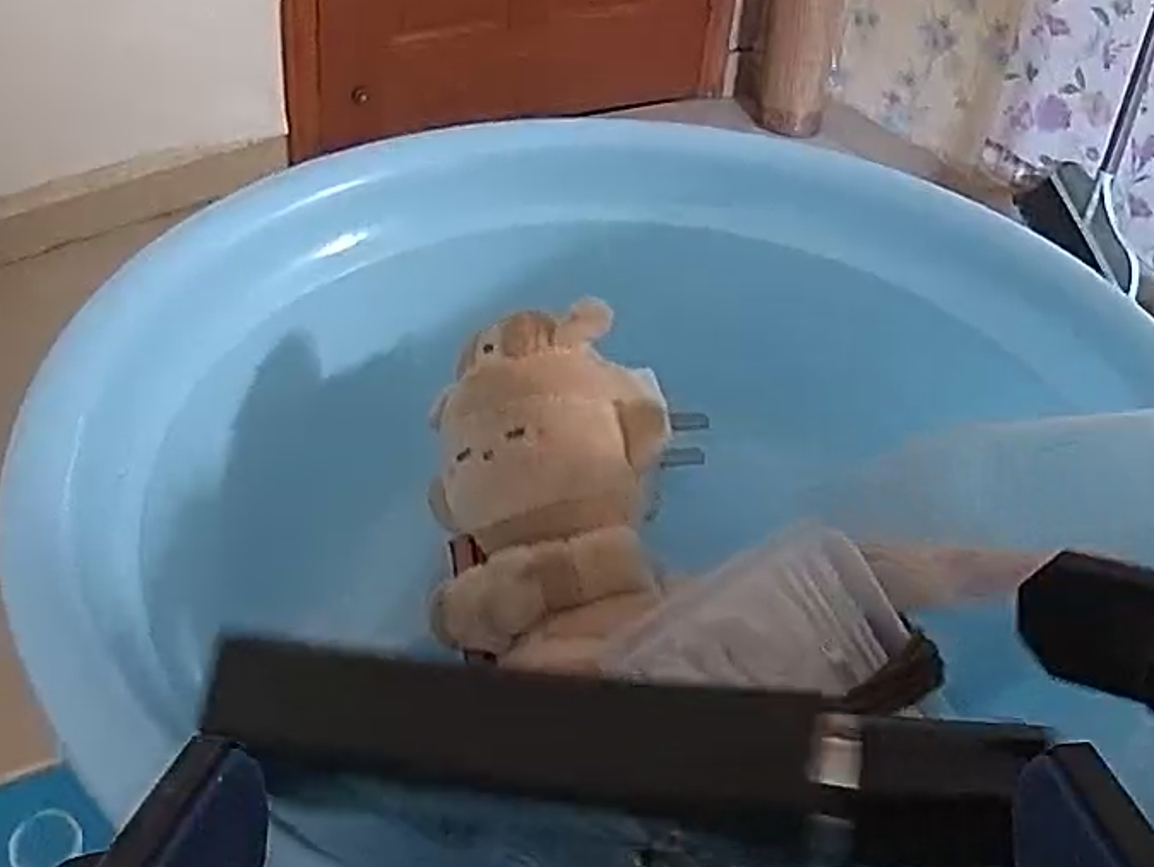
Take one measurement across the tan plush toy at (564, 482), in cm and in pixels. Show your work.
Physical size ≈ 4.7 cm
Edges: (436, 477), (653, 487)
Size in pixels = √((653 − 436)² + (487 − 477)²) = 217 px
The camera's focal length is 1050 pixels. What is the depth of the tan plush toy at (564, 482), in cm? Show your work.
Depth = focal length × physical size / size in pixels = 1050 × 4.7 / 217 = 22.7 cm
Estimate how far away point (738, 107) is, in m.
1.96
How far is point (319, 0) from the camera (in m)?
1.43
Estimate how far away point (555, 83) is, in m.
1.77
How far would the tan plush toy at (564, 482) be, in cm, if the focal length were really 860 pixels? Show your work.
Depth = focal length × physical size / size in pixels = 860 × 4.7 / 217 = 18.6 cm
